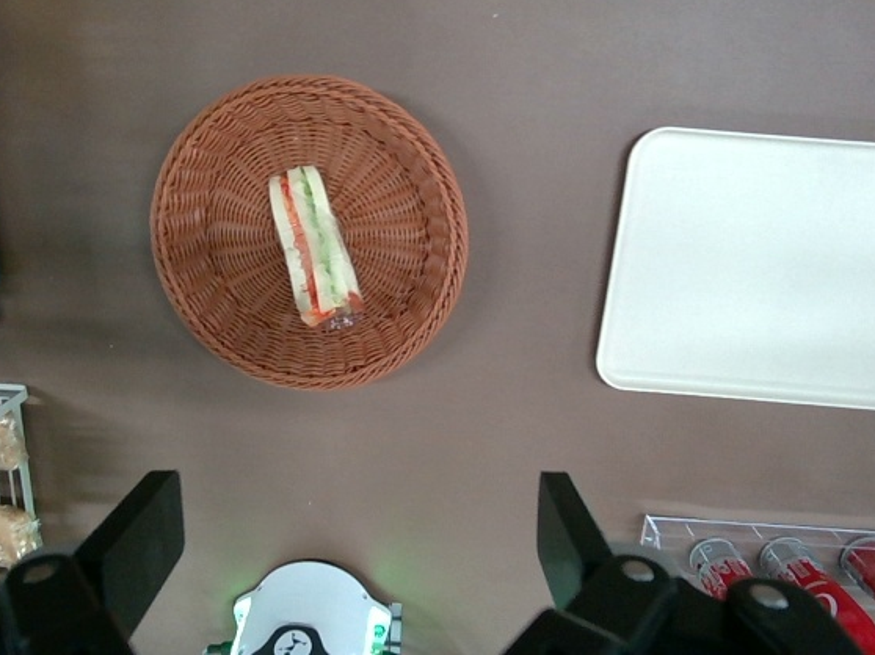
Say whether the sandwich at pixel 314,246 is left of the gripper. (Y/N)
Y

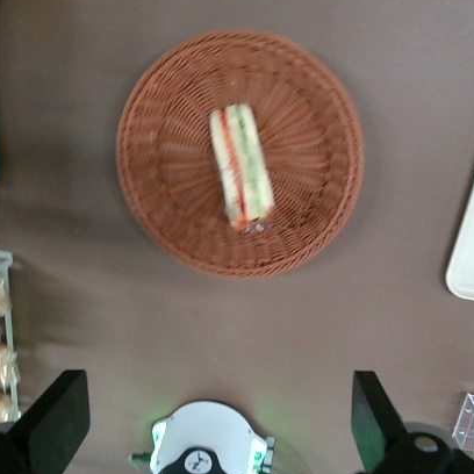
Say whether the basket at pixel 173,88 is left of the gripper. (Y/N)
Y

